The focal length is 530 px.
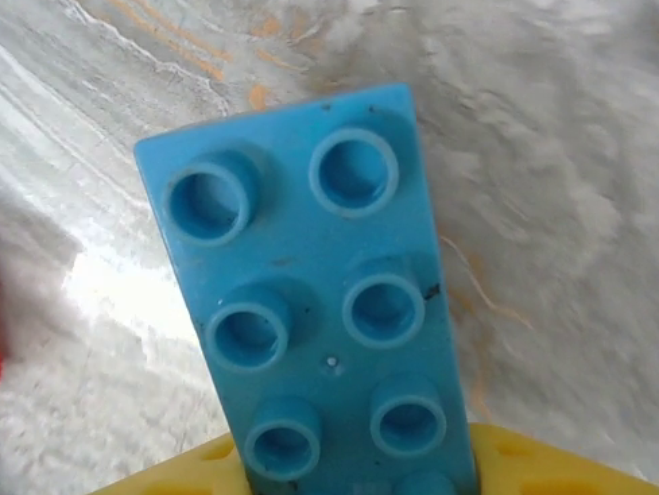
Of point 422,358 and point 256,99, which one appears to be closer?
point 422,358

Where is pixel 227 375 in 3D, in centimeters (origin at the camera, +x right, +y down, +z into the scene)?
(-1.3, 1.6, 6.6)

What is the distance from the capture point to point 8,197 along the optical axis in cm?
10.9

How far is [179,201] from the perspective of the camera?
2.32 inches

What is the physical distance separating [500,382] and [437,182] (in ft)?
0.148

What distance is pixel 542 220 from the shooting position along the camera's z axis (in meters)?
0.101

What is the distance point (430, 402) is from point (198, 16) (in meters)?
0.079

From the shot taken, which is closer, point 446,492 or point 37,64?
point 446,492

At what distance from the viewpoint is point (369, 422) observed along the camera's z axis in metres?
0.067

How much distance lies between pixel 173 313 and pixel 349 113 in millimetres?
70

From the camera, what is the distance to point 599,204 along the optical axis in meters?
0.100

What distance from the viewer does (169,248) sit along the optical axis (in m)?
0.061

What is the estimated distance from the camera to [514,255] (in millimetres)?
103

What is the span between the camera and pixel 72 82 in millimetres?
102

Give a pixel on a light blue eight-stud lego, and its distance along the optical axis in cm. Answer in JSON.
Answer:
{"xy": [309, 323], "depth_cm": 6.3}

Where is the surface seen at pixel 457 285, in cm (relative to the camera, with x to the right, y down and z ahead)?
(2.6, 0.8, 10.6)

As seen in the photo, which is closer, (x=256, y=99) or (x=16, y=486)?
(x=256, y=99)
